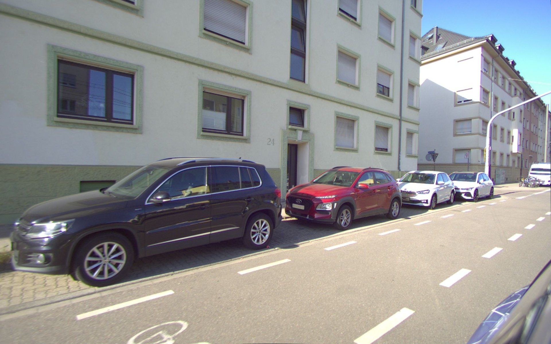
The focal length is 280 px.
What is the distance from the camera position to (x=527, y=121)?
147 ft

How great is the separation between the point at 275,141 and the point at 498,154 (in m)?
34.5

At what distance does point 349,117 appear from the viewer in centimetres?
1453

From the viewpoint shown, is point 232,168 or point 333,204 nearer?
point 232,168

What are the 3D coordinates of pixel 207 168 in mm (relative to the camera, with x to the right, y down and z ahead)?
(-1077, 6, 4807)

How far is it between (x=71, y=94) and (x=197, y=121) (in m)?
6.14

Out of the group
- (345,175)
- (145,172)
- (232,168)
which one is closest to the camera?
(145,172)

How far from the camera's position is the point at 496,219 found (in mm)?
8821

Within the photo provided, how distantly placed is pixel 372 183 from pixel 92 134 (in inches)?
301

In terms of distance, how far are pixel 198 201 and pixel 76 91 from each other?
33.2ft

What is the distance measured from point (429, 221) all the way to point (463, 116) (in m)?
27.7

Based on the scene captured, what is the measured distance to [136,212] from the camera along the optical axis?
3915mm

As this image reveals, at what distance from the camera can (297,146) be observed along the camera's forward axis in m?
12.6

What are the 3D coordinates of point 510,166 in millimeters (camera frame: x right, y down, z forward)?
(31170, -310, 37286)

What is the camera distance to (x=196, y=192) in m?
5.22

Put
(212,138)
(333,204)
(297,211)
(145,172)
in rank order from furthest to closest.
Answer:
(212,138) → (297,211) → (333,204) → (145,172)

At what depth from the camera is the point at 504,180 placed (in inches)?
1300

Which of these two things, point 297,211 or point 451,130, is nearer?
point 297,211

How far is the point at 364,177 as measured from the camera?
799 cm

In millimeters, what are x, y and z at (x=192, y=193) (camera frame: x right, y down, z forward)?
(-1443, 431, 5210)

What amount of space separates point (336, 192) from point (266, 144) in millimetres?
4421

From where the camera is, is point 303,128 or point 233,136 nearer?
point 233,136

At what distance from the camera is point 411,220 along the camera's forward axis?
8.56m
